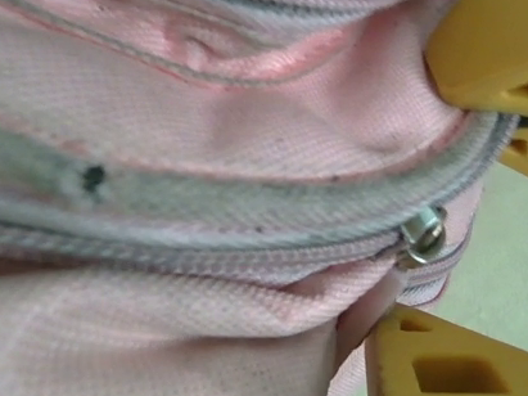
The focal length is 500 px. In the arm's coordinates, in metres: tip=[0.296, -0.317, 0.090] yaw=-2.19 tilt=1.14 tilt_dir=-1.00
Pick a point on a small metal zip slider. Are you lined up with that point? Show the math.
Small metal zip slider: at (420, 237)
Spot straight below the gripper: (326, 324)
Error right in the image ≈ -0.008 m (as if seen from straight overhead; perspective puts the point's pixel right of the landing spot)
Error up in the image ≈ 0.006 m
Image right, in the arm's axes = (cos(yaw), sin(yaw)) = (cos(-2.19), sin(-2.19)) = (-0.580, -0.814)
Image up, in the arm's axes = (-sin(yaw), cos(yaw)) = (0.814, -0.580)
Move = error right * image right + error up * image up = -0.008 * (-0.580, -0.814) + 0.006 * (0.814, -0.580) = (0.010, 0.003) m
Goal = tip + move = (0.296, -0.317) + (0.010, 0.003) = (0.306, -0.314) m
Distance to move = sqrt(0.010^2 + 0.003^2) = 0.010 m
Lined up (within 0.02 m)? 0.010 < 0.02, so yes
